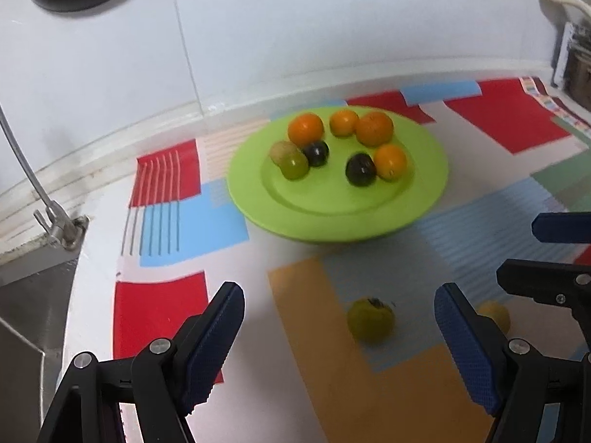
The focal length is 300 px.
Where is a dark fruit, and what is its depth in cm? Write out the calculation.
Location: (360, 168)
Edge pixels: (361, 152), (361, 186)
Span in the image = 186 - 152 = 34 px
True span ~ 3.0 cm
Distance from the camera = focal length * true span / span in the image = 300 * 3.0 / 34 = 26.5 cm
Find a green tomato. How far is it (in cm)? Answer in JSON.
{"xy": [371, 319], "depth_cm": 16.4}
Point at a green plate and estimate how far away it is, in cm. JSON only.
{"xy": [317, 208], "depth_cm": 25.9}
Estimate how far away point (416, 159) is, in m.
0.294
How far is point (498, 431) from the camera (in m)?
0.042
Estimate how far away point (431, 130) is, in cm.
35.9
